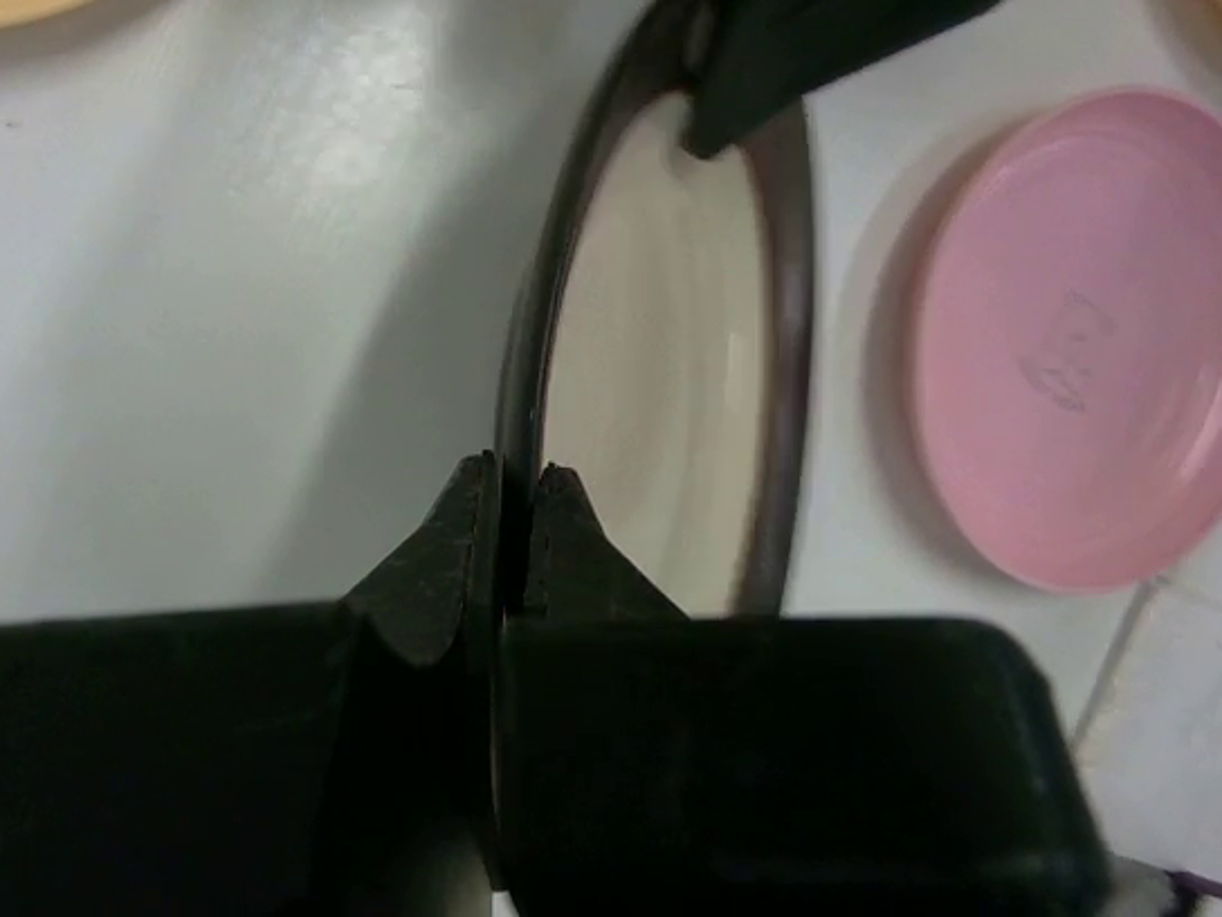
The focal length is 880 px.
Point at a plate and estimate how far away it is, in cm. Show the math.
Location: (1106, 297)
Endpoints: (1102, 95), (1102, 587)
Apparent span = 587 - 95 = 492 px
True span ≈ 20.1 cm
Depth = focal length · true span / apparent span = 880 · 20.1 / 492 = 36.0 cm
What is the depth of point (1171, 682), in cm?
39.6
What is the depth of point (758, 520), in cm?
31.6
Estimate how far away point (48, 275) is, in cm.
24.2
